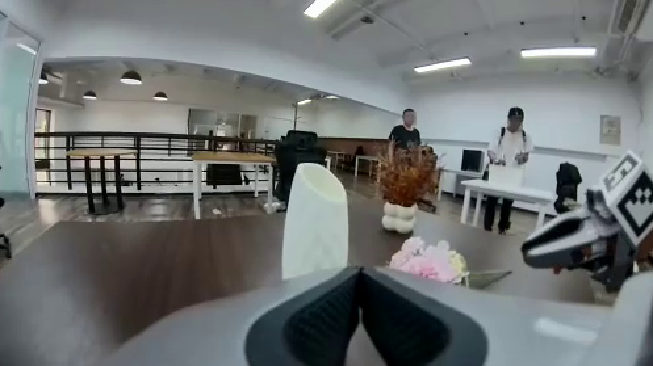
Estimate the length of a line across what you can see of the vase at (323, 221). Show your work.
Actual size ≈ 6.4 cm
Opposite edges: (285, 221), (348, 221)
Size in pixels = 348 − 285 = 63 px
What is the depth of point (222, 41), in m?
2.538
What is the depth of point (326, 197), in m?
0.187
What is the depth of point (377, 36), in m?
3.638
